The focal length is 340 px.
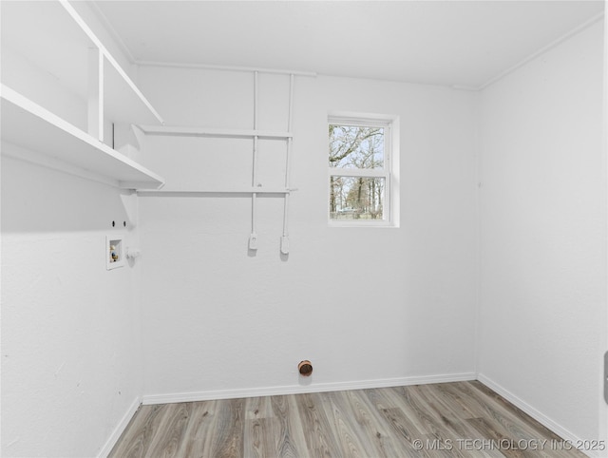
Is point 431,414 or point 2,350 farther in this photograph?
point 431,414

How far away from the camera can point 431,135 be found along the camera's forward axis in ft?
8.34

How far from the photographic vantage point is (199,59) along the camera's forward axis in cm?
217

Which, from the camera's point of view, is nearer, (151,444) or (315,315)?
(151,444)

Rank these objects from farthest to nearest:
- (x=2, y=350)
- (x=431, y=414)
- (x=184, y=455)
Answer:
(x=431, y=414)
(x=184, y=455)
(x=2, y=350)

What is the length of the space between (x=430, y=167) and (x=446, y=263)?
0.74 metres

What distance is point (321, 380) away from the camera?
7.89 feet

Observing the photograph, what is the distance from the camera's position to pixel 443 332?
256 cm

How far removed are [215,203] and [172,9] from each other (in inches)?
43.6

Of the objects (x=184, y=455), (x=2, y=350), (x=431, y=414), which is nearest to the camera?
(x=2, y=350)

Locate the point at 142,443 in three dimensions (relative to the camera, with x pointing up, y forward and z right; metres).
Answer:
(-1.17, 1.83, -0.88)

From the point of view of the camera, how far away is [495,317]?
95.3 inches

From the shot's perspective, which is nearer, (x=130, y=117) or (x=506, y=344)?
(x=130, y=117)

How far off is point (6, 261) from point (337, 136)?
2118 millimetres

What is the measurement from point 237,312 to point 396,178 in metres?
1.53

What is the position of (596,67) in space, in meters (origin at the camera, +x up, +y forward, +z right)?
(0.83, 1.74, 1.51)

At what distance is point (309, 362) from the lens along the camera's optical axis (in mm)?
2363

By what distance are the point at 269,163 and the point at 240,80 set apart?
0.60 metres

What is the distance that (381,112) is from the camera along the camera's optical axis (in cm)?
248

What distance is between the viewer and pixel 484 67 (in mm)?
2270

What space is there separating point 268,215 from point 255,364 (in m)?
1.04

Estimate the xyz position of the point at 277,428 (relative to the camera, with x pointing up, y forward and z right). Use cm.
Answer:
(-116, 196, -15)

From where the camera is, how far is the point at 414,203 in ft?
8.28
